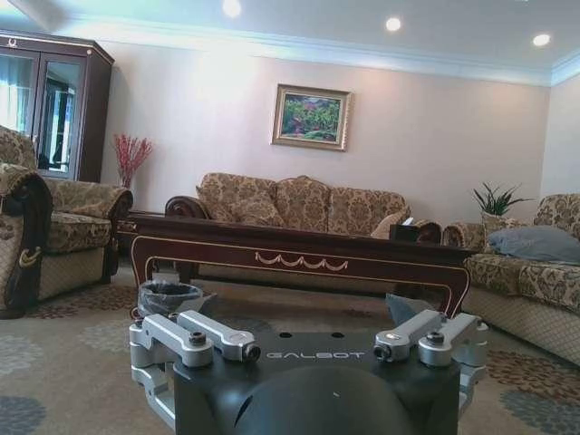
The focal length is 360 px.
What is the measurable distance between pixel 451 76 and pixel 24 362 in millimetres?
4312

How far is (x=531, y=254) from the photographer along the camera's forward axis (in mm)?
2120

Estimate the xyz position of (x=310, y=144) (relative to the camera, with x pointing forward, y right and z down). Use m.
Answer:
(3.817, 0.265, -0.807)

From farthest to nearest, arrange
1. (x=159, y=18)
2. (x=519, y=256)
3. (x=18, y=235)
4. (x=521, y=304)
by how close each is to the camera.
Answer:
(x=159, y=18)
(x=519, y=256)
(x=521, y=304)
(x=18, y=235)

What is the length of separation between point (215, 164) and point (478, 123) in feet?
9.52

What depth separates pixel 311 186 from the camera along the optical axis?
357.0cm

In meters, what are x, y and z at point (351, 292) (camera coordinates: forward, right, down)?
(2.926, 0.539, 0.598)

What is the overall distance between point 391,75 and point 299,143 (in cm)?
124.9

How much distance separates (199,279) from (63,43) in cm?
262.0

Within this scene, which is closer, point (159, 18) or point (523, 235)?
point (523, 235)

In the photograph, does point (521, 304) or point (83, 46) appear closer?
point (521, 304)

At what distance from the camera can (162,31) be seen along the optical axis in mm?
3794

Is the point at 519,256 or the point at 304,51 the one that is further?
the point at 304,51

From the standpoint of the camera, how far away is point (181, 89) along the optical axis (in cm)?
381.3

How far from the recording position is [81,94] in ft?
11.10

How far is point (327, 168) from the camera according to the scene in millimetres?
3831

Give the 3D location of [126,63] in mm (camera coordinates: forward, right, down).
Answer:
(3807, -1718, -1684)

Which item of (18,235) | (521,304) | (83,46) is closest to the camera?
(18,235)

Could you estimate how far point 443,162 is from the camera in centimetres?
383.9

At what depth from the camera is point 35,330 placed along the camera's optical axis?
144.6 centimetres

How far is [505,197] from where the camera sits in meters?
3.53

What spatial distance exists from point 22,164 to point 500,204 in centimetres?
403.3

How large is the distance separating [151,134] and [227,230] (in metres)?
2.58
